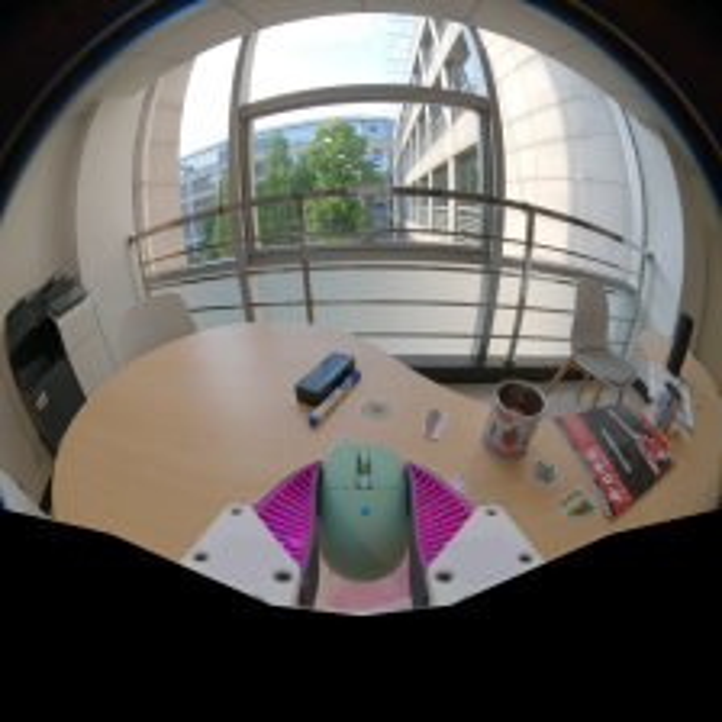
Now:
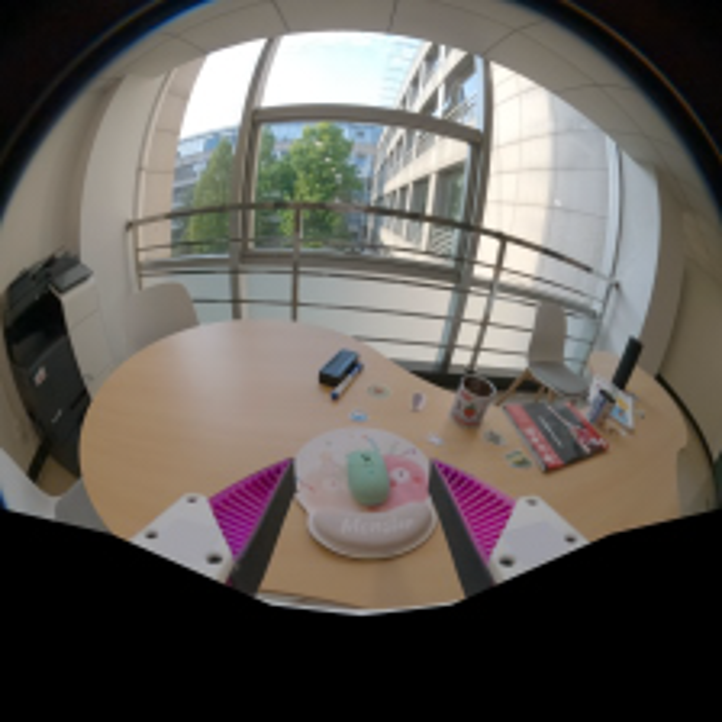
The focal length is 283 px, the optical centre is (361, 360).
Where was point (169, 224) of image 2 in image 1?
[170, 233]
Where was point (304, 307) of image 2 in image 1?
[319, 306]
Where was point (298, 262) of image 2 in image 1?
[307, 257]
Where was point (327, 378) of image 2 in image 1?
[305, 395]
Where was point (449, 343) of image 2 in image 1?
[484, 333]
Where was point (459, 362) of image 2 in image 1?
[496, 353]
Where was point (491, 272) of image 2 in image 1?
[522, 249]
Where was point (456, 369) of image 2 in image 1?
[493, 361]
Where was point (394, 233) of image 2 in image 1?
[410, 215]
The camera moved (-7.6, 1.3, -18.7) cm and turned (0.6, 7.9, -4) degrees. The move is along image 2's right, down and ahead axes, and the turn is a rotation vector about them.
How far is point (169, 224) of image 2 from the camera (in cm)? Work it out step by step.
Same point in image 1: (170, 233)
Lens distortion: too large to triangulate
Depth ≈ 146.7 cm
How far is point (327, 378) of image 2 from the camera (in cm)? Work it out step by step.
Same point in image 1: (305, 395)
Lens distortion: small
Without the rotation = (305, 395) rotated by (-0.6, -7.9, 4) degrees = (260, 394)
Shift in x = 260 - 327 = -67 px
Pixels from centre = 260 - 361 = -101 px
Depth = (focal length × move right - pixels from centre × move ahead) / shift = (283 × (-7.6) - (-101) × (-18.7)) / (-67) = (-2150.8 - 1888.7) / (-67) = -4039.5 / (-67) = 60.3 cm
